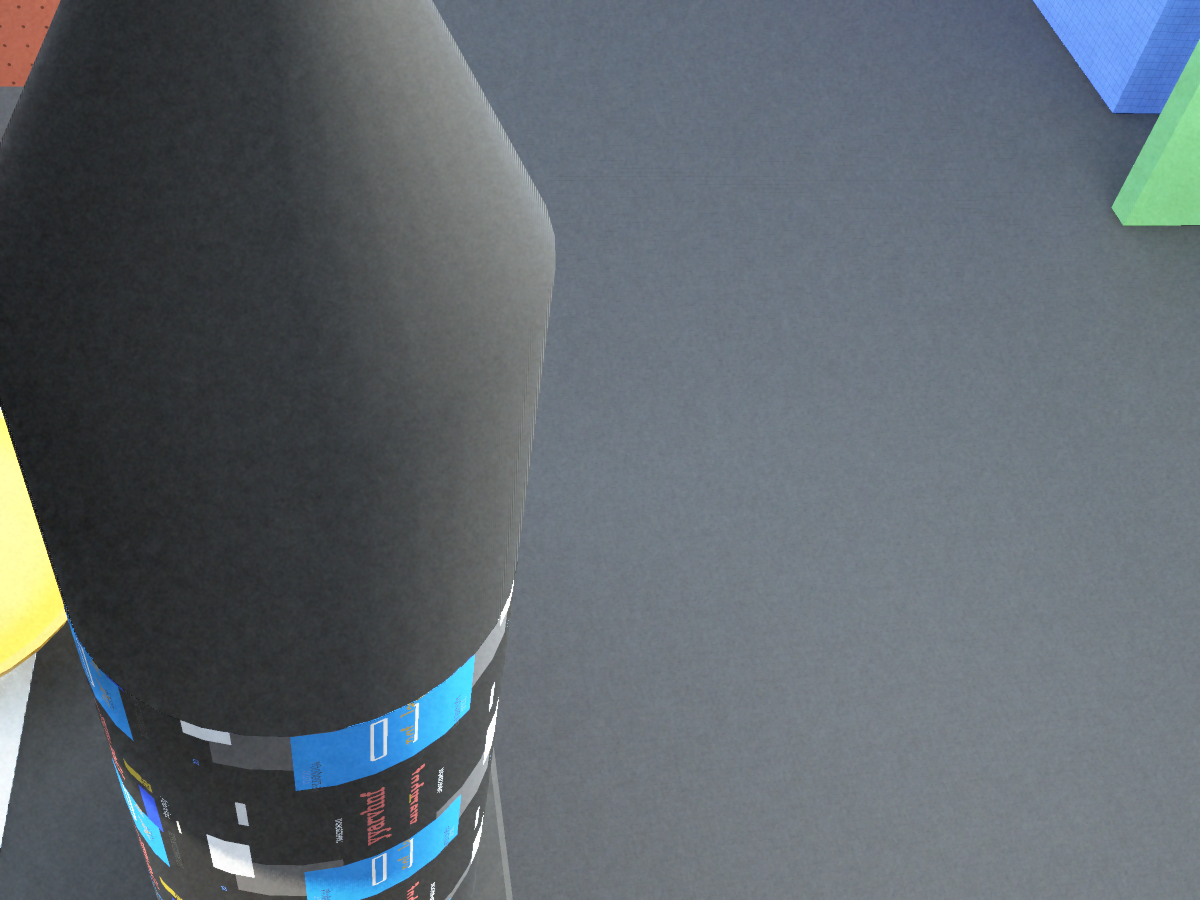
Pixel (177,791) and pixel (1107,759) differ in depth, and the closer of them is pixel (177,791).
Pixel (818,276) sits 163.4cm from the camera.
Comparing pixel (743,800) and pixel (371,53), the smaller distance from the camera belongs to pixel (371,53).
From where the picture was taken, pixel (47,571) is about 41.7cm away.
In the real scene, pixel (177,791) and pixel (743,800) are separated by 94.7cm, point to point.
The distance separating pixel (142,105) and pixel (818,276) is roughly 152.4cm.
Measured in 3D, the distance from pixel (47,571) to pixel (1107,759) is 106.3cm.
